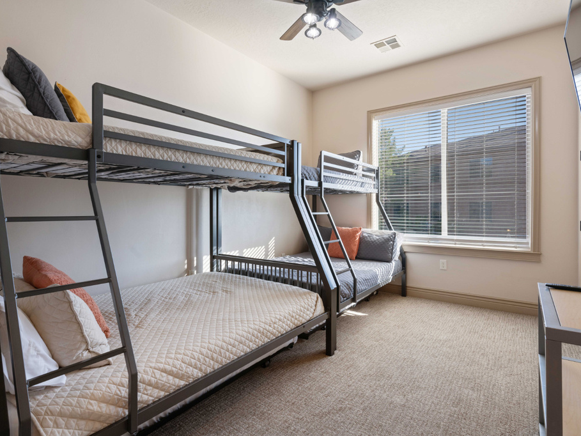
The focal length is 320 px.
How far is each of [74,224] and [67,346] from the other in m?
1.34

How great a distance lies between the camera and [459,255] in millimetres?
3487

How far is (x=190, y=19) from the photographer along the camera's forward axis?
9.18ft

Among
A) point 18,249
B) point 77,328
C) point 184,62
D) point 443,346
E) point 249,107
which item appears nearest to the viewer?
point 77,328

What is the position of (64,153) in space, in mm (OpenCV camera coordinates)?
(-851, -242, 1204)

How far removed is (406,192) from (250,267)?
2148 millimetres

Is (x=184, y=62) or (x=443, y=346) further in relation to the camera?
(x=184, y=62)

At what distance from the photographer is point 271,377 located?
1.98 m

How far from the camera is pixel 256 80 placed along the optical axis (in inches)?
143

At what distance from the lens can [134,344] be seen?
4.54 ft

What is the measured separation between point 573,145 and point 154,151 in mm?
3472

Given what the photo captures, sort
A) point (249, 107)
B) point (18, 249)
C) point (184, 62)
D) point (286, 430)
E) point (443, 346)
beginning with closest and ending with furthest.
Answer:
point (286, 430) → point (18, 249) → point (443, 346) → point (184, 62) → point (249, 107)

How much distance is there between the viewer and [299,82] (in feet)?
13.9

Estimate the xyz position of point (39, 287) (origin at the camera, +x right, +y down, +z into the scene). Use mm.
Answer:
(-1067, 294, 1356)

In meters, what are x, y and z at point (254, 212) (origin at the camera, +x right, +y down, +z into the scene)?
(-0.41, -0.06, 3.65)

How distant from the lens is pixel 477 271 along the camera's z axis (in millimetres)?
3390

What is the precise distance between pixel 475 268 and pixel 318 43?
2834mm

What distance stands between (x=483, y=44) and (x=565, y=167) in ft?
4.79

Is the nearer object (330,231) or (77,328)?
(77,328)

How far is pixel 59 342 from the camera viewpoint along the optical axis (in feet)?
3.76

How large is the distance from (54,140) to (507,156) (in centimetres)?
374

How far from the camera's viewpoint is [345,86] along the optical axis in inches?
167

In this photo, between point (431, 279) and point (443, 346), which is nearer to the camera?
point (443, 346)
